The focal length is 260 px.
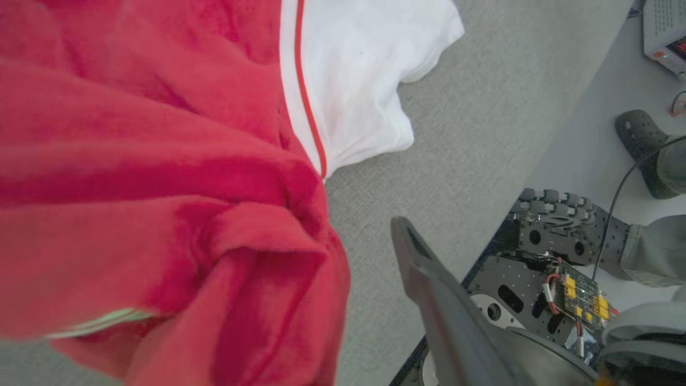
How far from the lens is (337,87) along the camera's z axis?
155mm

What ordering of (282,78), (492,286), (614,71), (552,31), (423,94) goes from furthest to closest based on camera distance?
(614,71), (492,286), (552,31), (423,94), (282,78)

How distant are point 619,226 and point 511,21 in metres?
0.63

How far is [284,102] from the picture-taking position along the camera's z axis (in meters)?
0.15

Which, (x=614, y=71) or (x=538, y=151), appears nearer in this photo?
(x=538, y=151)

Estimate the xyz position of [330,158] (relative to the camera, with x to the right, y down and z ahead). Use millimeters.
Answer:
(-7, -17, 155)

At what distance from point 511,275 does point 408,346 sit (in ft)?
1.11

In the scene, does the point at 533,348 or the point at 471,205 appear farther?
the point at 533,348

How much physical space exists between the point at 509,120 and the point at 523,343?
0.26 m

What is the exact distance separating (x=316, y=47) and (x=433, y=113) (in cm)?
9.7

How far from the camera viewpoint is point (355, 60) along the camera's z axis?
157 mm

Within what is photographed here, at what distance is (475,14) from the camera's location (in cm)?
21.9

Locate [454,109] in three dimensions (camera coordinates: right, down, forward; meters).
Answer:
(0.086, -0.060, 0.201)

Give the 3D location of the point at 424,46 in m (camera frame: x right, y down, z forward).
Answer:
(0.056, -0.095, 0.175)

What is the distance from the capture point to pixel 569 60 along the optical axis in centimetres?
24.9

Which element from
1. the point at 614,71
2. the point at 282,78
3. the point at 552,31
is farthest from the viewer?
the point at 614,71

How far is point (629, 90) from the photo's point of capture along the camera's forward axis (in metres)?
0.73

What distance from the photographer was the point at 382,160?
179 millimetres

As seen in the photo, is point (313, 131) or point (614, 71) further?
point (614, 71)

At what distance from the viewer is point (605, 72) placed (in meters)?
0.71

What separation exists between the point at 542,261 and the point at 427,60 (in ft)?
1.47

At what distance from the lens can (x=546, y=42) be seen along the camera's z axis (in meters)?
0.24
